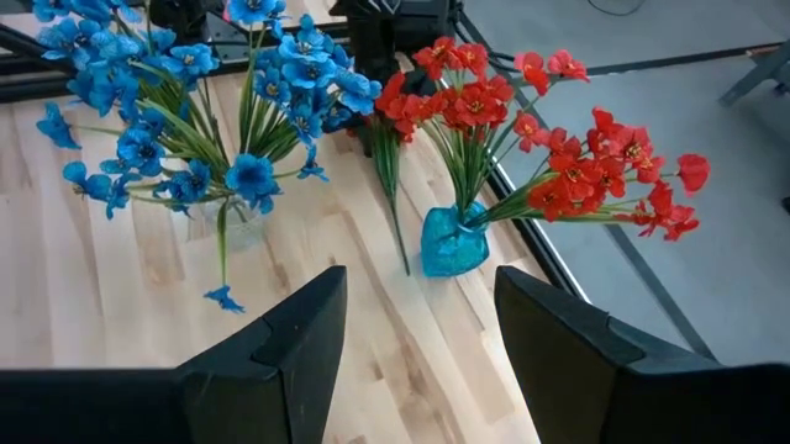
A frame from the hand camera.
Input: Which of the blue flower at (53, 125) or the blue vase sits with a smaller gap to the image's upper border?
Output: The blue flower
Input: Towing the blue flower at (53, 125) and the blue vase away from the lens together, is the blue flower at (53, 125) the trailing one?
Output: Yes
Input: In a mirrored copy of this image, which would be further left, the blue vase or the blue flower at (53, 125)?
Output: The blue vase
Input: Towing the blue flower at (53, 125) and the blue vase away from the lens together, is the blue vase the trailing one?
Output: No
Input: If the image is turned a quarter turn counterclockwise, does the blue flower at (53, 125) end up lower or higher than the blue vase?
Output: Lower
